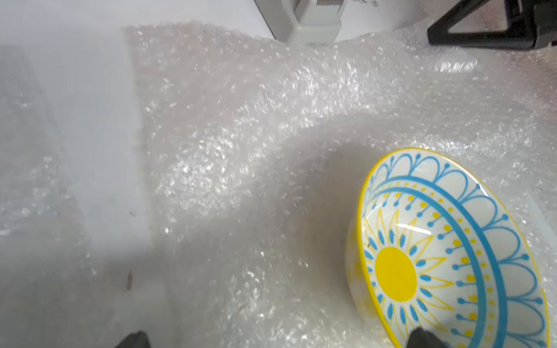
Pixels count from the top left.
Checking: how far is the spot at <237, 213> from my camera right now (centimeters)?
18.0 centimeters
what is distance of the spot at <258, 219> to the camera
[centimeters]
18.3 centimeters
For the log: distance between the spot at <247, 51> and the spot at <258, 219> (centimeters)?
12.3 centimeters
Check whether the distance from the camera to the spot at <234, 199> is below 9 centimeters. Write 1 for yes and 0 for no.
0
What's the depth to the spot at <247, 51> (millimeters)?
232 millimeters
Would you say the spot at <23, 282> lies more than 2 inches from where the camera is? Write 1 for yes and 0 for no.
1
